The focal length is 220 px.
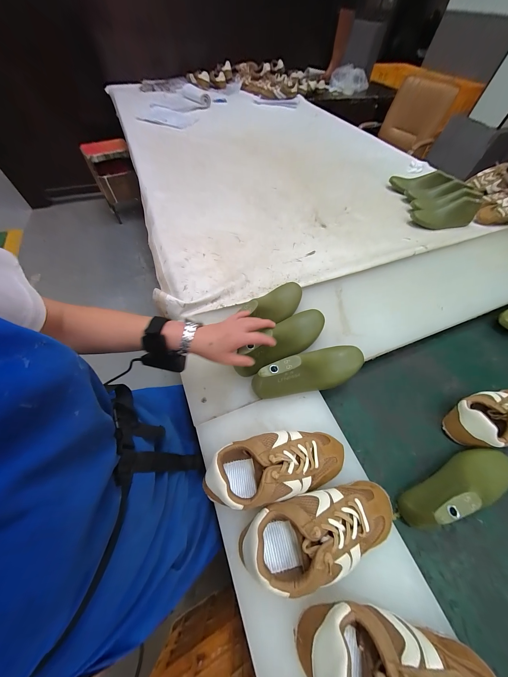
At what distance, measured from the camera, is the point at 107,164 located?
1.603 metres

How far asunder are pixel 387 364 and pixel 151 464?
530 mm

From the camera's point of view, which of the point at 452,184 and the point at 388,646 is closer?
the point at 388,646

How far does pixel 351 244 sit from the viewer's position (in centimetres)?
71.0

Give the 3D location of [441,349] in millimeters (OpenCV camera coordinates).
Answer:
(475, 28, 549)

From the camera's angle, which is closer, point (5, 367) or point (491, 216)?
point (5, 367)

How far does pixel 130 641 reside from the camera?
268 mm

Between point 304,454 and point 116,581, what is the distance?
0.846 ft

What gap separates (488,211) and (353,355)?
0.892 m

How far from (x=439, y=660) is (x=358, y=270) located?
0.681 metres

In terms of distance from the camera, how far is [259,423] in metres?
0.403

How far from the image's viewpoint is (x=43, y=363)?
0.165m

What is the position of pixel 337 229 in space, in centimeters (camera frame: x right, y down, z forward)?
(29.2, -37.8, 75.5)

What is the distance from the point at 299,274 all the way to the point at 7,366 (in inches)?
23.29

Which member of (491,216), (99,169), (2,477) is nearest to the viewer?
(2,477)

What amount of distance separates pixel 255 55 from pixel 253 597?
241.9 centimetres

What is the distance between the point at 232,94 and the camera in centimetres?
146.8

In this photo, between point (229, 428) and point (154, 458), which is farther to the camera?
point (229, 428)

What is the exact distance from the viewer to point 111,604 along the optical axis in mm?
235

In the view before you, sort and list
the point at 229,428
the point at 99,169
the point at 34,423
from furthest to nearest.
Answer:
the point at 99,169, the point at 229,428, the point at 34,423

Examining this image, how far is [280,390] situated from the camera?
403mm

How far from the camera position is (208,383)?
43.0 centimetres

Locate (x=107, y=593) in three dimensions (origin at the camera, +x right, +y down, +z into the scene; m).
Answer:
(-0.154, 0.267, 0.227)
